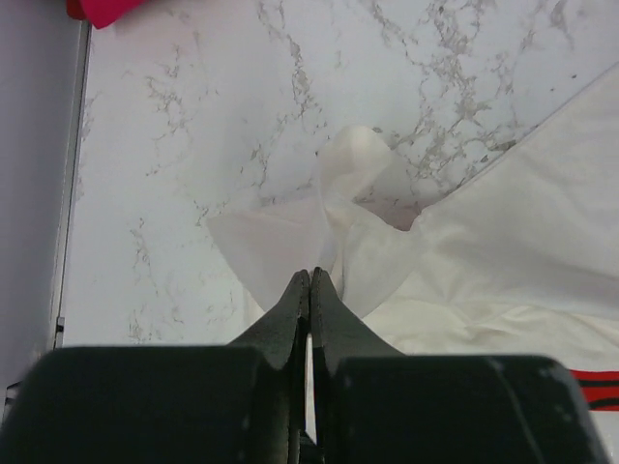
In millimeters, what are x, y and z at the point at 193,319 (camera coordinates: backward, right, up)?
(-419, -134, -96)

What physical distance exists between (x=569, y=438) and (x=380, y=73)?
0.408 metres

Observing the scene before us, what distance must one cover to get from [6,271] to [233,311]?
0.268 m

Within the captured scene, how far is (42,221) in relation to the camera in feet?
1.504

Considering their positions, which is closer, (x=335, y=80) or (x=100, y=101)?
(x=335, y=80)

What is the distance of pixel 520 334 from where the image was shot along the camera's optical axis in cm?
36.4

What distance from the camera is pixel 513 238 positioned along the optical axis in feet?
1.206

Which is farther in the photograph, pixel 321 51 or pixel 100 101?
pixel 100 101

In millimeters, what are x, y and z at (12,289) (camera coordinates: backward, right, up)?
(-436, -353, -65)

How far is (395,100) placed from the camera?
1.276 ft

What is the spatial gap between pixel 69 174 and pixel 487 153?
478 mm

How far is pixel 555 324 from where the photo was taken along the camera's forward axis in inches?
14.16

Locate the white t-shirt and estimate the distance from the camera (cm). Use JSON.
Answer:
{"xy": [485, 242], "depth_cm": 37.2}

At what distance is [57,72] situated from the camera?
0.460m

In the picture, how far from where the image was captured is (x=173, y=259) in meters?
0.424

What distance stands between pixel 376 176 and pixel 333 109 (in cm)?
8.6

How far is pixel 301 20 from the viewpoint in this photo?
0.407 m

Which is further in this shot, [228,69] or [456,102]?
[228,69]
